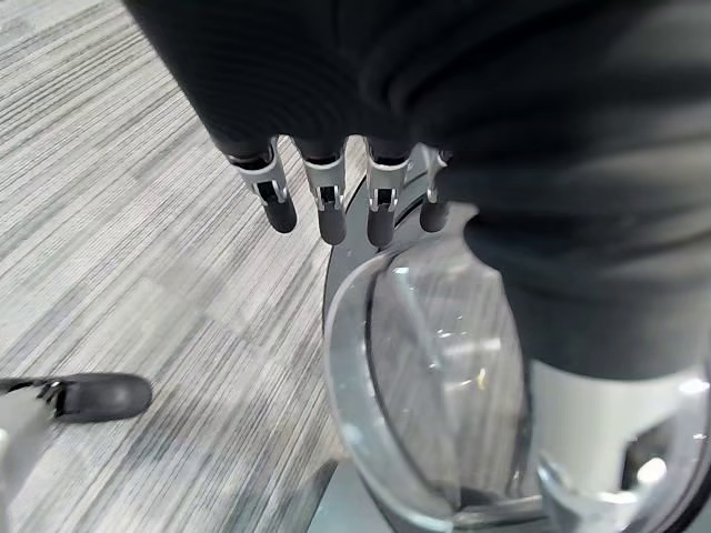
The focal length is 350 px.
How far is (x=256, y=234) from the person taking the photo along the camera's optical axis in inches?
27.02

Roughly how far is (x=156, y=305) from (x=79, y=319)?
98mm

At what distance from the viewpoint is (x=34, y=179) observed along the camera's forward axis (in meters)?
0.517

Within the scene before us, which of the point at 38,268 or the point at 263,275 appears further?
the point at 263,275

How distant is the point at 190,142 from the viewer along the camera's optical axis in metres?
0.658

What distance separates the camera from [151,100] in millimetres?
636

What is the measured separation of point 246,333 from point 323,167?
546 mm

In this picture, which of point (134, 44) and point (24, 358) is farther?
point (134, 44)

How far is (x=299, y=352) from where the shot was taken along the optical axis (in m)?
0.681

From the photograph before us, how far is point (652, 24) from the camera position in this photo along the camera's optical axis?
0.040 meters

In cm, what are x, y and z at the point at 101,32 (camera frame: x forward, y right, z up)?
(61.1, -46.4, 45.3)

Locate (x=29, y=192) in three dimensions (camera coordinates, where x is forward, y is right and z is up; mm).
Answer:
(510, -492, 140)

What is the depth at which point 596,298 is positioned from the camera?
0.188ft

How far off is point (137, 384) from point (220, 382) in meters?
0.131

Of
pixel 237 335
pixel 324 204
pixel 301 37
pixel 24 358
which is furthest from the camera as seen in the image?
pixel 237 335

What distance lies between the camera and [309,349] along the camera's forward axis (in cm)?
69.4

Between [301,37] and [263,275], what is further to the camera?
[263,275]

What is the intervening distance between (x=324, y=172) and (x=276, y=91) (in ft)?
0.227

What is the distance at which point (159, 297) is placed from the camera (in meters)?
0.569

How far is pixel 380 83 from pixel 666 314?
0.061 metres

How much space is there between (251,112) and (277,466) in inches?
25.42

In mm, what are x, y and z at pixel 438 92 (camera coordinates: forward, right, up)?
(57, 12, 32)

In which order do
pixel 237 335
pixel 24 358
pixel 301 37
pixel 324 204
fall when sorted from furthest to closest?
pixel 237 335 > pixel 24 358 > pixel 324 204 > pixel 301 37
